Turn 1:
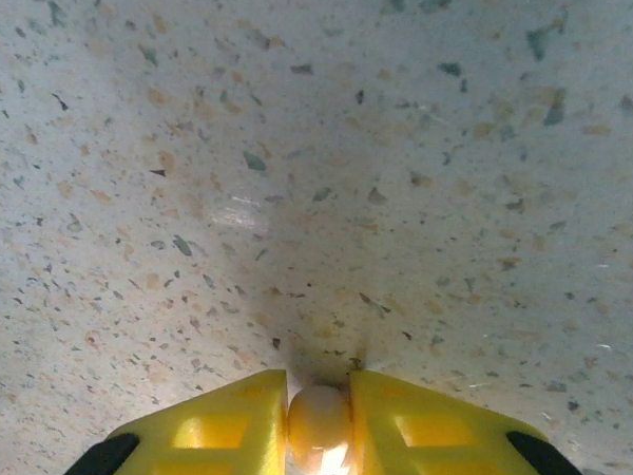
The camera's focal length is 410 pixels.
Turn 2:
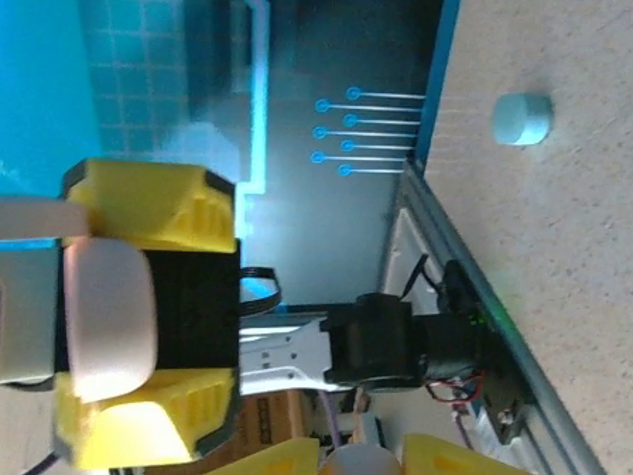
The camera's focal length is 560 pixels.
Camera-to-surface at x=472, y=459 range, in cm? roughly 7.6 centimeters
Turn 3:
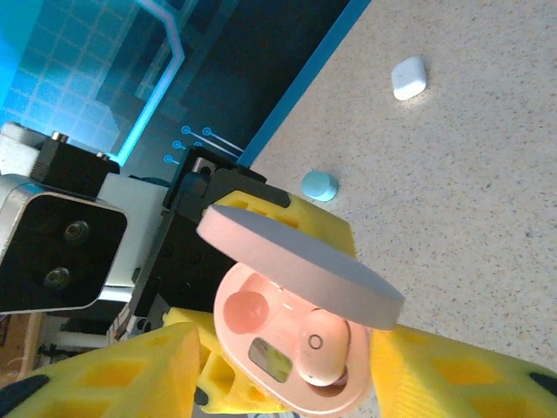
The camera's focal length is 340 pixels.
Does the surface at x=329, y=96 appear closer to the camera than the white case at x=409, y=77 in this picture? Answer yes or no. no
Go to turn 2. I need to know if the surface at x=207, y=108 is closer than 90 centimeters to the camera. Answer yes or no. yes
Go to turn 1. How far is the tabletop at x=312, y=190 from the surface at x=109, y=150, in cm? roughly 4.0 centimeters
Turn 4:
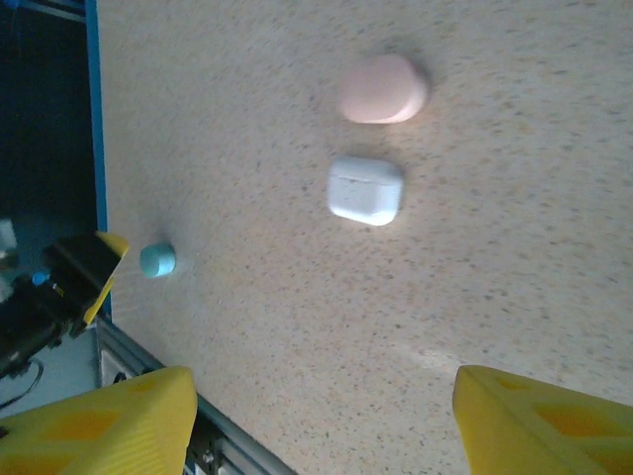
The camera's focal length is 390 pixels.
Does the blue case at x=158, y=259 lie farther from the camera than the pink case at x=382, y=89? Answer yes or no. yes
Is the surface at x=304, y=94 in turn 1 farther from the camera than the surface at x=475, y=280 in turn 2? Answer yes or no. no
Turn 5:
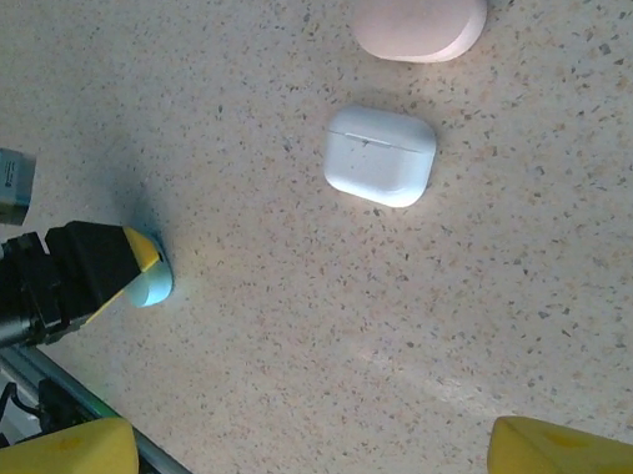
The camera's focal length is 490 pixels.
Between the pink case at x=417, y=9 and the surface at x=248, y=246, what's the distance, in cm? roughly 17.9 centimeters
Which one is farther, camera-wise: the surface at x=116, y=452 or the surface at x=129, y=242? the surface at x=129, y=242
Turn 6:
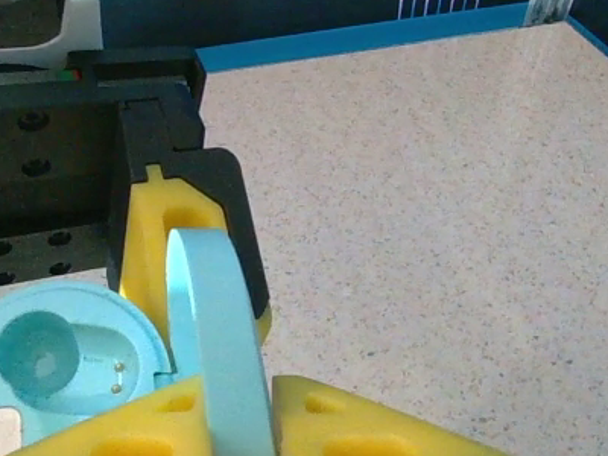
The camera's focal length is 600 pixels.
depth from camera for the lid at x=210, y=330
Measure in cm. roughly 7.8 centimeters
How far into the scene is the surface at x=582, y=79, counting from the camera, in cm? roughly 69.6 centimeters
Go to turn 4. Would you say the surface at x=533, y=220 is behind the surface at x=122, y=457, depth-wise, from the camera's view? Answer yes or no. yes
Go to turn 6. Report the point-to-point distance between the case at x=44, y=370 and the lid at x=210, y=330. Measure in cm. roughly 4.6 centimeters
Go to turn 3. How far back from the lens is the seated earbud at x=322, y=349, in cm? roughly 9.3 centimeters
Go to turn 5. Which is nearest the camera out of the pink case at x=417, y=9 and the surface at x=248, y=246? the pink case at x=417, y=9
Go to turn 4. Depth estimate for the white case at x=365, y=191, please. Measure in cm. roughly 26.4 centimeters
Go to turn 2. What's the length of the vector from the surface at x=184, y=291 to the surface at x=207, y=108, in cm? roughly 52.7 centimeters
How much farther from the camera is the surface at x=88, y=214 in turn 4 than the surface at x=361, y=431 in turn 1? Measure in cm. 61.9 centimeters
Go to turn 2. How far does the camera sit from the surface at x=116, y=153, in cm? roughly 72.1 centimeters
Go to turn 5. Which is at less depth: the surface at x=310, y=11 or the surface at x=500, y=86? the surface at x=500, y=86
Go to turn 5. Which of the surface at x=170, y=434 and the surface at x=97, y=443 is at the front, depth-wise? the surface at x=97, y=443
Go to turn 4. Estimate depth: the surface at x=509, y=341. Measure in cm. roughly 23.1 centimeters
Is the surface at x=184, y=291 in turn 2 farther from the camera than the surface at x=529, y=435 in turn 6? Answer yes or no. no
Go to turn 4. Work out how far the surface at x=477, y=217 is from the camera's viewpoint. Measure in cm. roughly 23.6 centimeters
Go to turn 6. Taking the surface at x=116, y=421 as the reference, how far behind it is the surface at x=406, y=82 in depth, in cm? roughly 61.2 centimeters
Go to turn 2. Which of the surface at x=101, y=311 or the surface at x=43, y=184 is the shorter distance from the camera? the surface at x=101, y=311
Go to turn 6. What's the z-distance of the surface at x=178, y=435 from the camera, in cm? roughly 7.1 centimeters
